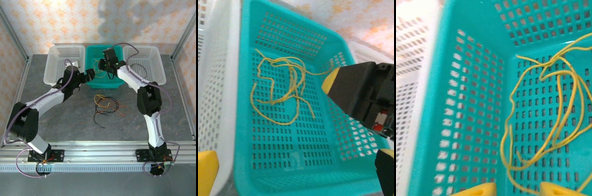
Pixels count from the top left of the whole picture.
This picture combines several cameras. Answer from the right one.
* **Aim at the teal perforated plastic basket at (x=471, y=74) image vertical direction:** up
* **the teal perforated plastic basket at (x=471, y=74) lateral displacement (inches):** 2.1 left
